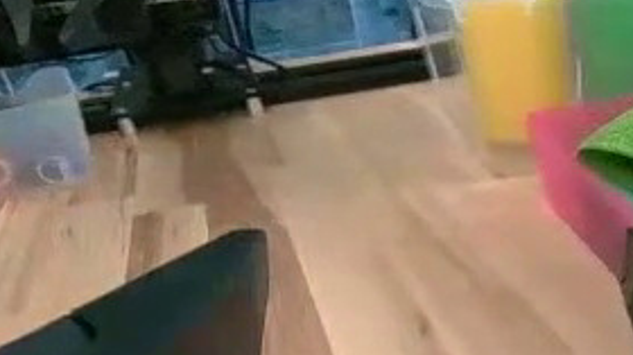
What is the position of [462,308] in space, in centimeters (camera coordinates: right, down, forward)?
(7.3, 6.5, 37.0)

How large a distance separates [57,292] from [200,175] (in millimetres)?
147

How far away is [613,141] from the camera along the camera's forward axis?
0.36m

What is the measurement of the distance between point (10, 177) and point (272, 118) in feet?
0.69

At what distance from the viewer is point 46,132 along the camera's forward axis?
22.79 inches

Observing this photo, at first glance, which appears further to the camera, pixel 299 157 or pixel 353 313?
pixel 299 157

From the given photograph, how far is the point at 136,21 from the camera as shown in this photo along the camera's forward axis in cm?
58.1

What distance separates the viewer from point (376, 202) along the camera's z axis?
482mm

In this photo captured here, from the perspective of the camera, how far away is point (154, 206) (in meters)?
0.52

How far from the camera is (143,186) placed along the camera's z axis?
0.55m

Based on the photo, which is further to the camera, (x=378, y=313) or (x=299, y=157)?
(x=299, y=157)

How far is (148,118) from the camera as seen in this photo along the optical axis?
672mm

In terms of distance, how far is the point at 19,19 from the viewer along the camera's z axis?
58.3 cm

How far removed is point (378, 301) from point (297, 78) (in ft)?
1.15

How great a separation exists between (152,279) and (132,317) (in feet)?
0.04

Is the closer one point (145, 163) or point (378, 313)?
point (378, 313)

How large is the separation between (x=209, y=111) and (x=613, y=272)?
40.2 centimetres

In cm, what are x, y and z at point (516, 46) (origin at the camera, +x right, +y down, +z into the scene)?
(13.5, -8.8, 49.0)

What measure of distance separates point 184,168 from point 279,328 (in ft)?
0.74

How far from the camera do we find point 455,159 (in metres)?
0.52

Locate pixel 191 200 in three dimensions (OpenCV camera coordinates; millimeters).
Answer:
(-86, 15, 524)
